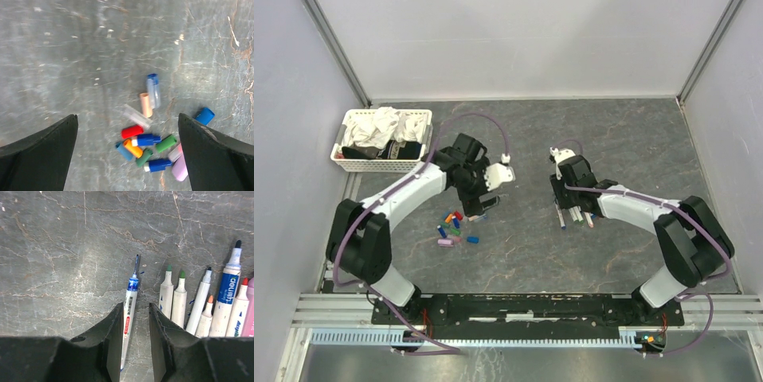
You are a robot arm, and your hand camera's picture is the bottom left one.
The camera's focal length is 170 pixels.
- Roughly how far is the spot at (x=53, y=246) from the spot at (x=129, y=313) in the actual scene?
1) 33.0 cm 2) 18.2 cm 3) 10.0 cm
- 3) 10.0 cm
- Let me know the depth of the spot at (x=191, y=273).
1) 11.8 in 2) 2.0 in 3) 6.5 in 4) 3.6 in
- 3) 6.5 in
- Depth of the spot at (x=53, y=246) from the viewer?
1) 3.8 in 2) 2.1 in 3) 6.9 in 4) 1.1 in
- 3) 6.9 in
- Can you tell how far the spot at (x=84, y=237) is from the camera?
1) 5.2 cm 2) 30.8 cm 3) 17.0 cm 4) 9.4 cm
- 3) 17.0 cm
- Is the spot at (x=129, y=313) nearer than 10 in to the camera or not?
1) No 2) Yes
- 2) Yes
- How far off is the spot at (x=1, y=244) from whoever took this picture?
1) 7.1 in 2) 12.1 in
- 1) 7.1 in
